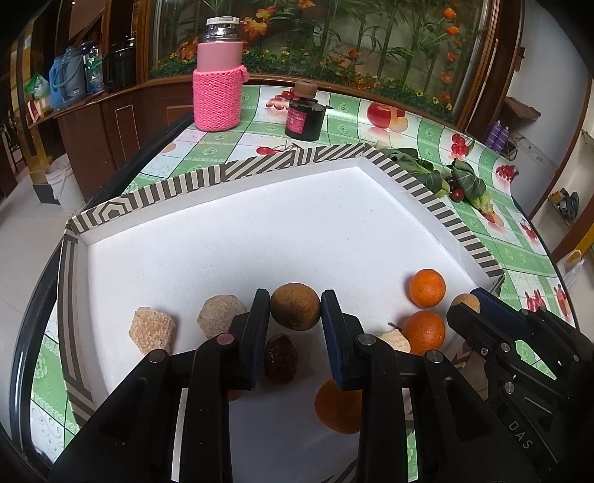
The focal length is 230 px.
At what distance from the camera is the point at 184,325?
125 millimetres

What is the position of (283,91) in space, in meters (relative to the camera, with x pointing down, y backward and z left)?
(-0.289, -0.371, 0.021)

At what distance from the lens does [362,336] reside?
0.262ft

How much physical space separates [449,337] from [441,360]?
116 mm

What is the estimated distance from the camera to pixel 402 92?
94.0 centimetres

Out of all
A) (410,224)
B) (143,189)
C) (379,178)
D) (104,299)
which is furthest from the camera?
(379,178)

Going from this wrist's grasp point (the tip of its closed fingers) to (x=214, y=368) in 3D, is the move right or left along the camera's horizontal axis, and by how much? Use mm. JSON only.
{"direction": "left", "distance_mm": 25}

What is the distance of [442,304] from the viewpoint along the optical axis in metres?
0.17

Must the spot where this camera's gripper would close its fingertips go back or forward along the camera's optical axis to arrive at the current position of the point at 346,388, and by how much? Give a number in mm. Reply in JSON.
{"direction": "back", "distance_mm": 64}

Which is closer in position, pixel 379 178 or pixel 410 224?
pixel 410 224

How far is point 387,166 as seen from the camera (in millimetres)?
244

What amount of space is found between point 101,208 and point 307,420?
0.20m

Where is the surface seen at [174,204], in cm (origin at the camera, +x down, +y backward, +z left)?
(-3.2, -17.6, 10.3)

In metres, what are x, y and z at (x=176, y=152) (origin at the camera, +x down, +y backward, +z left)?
(-0.119, -0.259, 0.157)

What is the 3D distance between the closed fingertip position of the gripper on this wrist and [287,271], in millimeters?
37

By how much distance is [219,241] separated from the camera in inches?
6.77

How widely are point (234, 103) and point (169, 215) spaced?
0.729 feet

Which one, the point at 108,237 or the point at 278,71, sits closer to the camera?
the point at 108,237

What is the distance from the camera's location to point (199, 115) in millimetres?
290

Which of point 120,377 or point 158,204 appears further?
point 158,204

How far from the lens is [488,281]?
0.553 ft

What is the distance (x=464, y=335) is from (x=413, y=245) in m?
0.12

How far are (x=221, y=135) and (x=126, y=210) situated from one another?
0.21 metres

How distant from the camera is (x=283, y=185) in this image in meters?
0.23

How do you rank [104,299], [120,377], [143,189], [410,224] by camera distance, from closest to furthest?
[120,377]
[104,299]
[143,189]
[410,224]

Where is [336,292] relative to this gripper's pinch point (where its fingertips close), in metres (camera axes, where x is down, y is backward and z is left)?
(0.001, -0.029, -0.031)

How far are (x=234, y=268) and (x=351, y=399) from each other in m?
0.12
